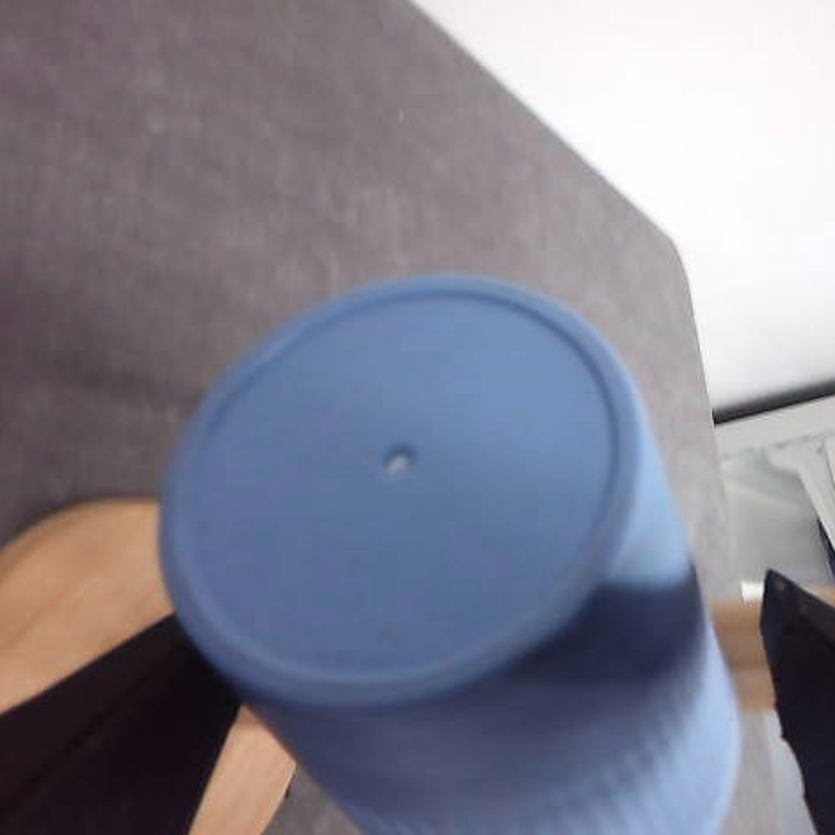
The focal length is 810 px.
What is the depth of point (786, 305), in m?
1.223
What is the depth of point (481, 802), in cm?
9.4
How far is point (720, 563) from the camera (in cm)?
84.7
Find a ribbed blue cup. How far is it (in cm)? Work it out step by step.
Location: (424, 551)
Endpoints: (211, 660), (677, 517)
Span in pixels = √((677 - 211)² + (660 - 517)²) = 487 px
Physical span ≈ 5.5 cm
Depth = focal length × physical span / span in pixels = 810 × 5.5 / 487 = 9.1 cm
